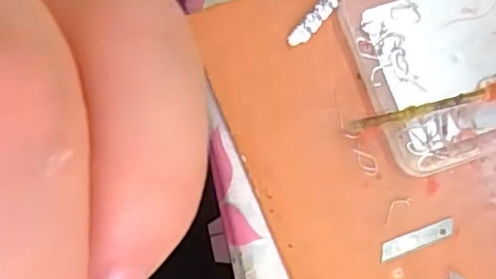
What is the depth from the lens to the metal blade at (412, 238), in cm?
29.1
